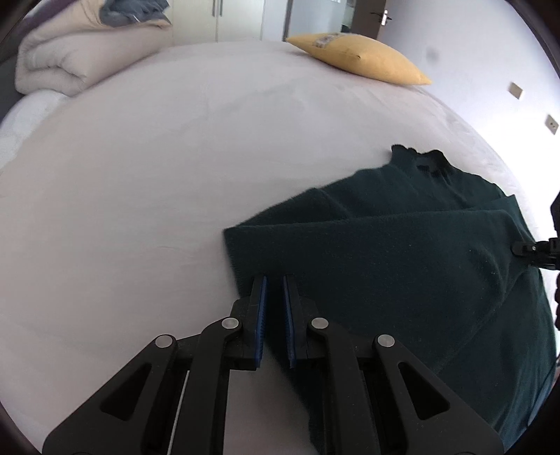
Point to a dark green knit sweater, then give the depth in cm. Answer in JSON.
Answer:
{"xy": [402, 245], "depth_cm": 13.8}

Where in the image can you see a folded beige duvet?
(73, 56)

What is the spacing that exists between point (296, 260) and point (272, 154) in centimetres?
11.2

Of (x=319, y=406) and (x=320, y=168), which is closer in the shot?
(x=319, y=406)

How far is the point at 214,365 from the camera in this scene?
0.054 meters

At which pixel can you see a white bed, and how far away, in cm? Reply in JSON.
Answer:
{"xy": [174, 157], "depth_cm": 17.8}

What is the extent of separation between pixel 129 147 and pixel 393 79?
0.694m

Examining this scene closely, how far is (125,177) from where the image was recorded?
158mm

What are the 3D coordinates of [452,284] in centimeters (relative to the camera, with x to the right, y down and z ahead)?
(14.4, 4.5, 12.4)

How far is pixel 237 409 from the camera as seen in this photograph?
0.079 m

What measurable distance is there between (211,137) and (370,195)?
0.162 meters

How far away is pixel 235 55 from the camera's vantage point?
0.444 meters

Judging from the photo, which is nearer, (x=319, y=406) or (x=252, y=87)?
(x=319, y=406)

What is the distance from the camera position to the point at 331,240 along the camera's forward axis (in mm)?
133

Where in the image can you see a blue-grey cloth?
(129, 13)

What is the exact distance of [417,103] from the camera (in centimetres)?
42.0

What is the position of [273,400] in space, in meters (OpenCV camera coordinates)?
(0.000, 0.088, 0.084)

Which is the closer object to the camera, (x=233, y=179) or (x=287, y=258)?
(x=287, y=258)

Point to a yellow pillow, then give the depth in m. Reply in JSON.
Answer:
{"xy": [364, 59], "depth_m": 0.410}

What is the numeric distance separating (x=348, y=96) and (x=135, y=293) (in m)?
0.421

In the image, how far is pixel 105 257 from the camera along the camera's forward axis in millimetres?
115

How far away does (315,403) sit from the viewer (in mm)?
84
